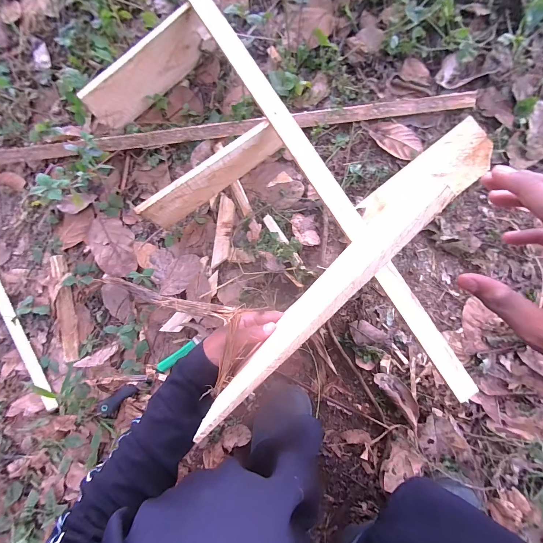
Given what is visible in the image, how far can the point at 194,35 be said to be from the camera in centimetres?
60.1

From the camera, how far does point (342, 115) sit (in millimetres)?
577

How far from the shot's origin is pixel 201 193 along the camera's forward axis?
56.4 centimetres

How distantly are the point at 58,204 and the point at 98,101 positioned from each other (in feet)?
0.774

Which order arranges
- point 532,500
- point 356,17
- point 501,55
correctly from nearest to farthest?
point 532,500
point 501,55
point 356,17

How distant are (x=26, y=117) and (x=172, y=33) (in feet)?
1.461

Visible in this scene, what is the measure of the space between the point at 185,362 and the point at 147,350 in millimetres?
284

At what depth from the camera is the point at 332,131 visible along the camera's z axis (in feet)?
1.958

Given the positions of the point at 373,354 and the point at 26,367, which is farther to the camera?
the point at 26,367

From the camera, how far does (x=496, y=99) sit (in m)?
0.563

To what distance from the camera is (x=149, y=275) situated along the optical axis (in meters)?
0.587

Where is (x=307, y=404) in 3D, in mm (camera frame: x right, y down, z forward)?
(69, 251, 528)

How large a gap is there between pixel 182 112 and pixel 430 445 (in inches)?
33.39

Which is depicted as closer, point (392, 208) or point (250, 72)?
point (250, 72)

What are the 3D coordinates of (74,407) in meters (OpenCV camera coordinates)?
(-0.397, 0.274, 0.580)

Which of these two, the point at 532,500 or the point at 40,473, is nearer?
the point at 532,500

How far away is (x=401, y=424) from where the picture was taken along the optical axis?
516 millimetres

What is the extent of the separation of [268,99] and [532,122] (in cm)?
52.2

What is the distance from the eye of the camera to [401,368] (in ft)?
1.728

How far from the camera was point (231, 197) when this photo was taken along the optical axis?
2.001 ft

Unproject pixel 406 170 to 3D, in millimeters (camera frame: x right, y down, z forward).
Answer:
(274, -204, 559)

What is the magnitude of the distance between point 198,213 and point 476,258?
0.582 m

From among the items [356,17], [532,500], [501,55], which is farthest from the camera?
[356,17]
